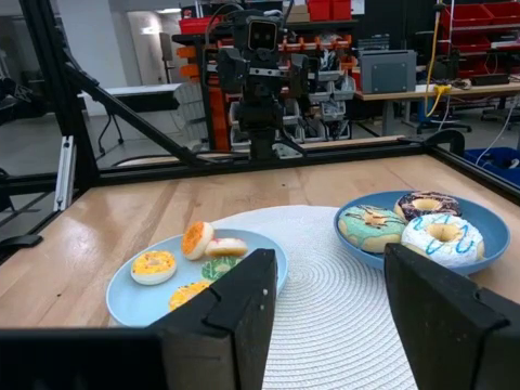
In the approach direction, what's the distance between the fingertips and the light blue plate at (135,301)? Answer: 19.6 centimeters.
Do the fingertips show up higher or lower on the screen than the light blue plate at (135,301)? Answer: Higher.
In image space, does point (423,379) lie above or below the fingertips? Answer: Below.
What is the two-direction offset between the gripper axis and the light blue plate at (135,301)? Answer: Left by 17.4 centimeters, then down by 16.7 centimeters.
